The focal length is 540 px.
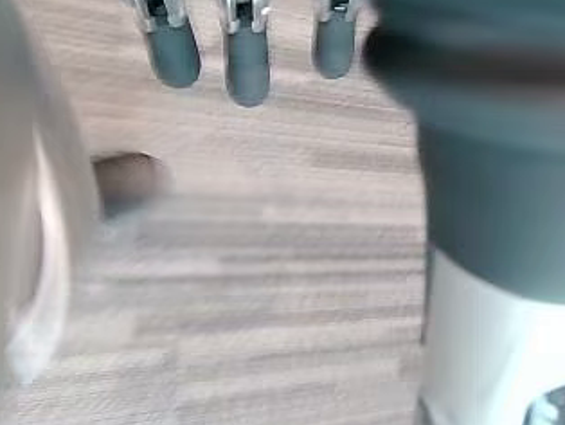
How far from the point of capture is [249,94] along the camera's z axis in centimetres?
16.6

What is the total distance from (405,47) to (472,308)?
1.33 inches

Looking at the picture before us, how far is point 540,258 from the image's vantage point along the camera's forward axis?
0.201 feet

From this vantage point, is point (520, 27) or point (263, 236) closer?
point (520, 27)

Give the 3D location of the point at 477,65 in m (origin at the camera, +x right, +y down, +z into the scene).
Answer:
(0.020, -0.015, 0.056)

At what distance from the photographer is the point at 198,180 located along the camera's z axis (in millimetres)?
606

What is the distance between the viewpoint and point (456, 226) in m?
0.067

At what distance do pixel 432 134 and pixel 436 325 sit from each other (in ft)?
0.095

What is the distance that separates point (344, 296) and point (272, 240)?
0.123 metres

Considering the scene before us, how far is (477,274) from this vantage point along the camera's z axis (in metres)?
0.068

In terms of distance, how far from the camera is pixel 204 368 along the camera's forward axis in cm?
61.1

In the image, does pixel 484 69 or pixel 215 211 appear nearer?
pixel 484 69

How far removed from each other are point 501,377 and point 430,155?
0.029 metres

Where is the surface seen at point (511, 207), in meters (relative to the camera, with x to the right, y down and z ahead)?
(0.025, -0.001, 0.060)

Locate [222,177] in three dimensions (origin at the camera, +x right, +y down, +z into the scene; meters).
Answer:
(-0.067, -0.042, 0.619)

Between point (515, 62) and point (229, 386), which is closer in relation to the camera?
point (515, 62)

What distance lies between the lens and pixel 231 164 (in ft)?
2.047

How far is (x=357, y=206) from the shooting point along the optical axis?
0.707m

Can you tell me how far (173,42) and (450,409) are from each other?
0.118 meters

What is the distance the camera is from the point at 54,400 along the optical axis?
541mm

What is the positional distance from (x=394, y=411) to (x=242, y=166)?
376mm
